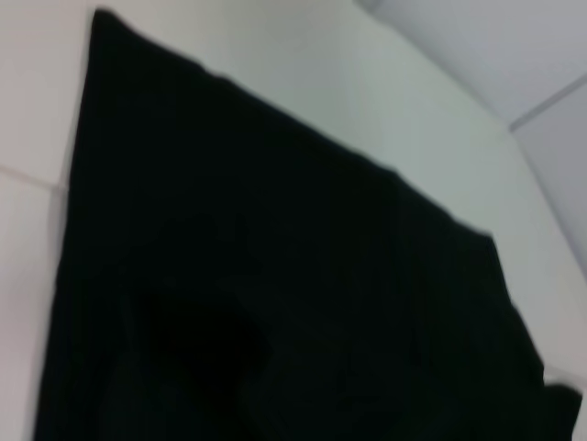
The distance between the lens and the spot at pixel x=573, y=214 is ninety-nine centimetres.
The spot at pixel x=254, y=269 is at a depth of thirty-seven centimetres.
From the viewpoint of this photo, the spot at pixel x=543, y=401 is fifty-six centimetres away.
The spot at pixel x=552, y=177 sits one hundred four centimetres from the camera.
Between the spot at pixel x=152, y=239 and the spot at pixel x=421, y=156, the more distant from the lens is the spot at pixel x=421, y=156.
